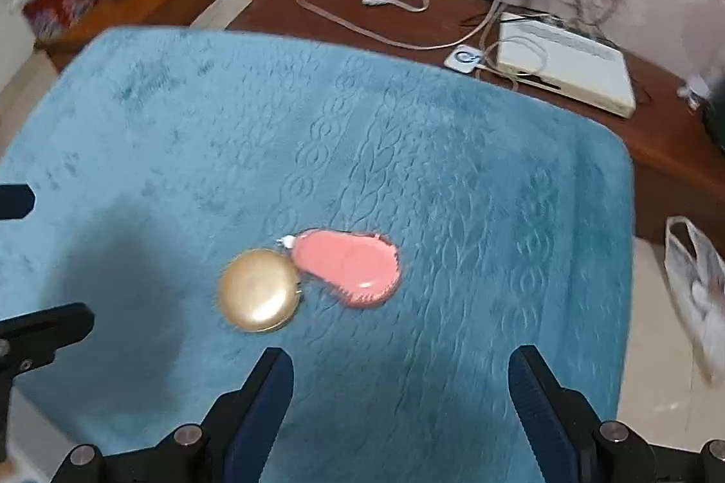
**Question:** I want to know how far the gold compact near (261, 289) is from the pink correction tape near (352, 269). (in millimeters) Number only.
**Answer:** 56

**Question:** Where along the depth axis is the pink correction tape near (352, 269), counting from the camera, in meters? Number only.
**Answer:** 0.235

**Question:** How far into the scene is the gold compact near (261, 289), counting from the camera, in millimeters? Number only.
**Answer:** 226

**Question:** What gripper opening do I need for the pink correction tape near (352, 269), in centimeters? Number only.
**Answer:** 4.3

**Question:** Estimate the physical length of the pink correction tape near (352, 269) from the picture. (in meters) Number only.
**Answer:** 0.065

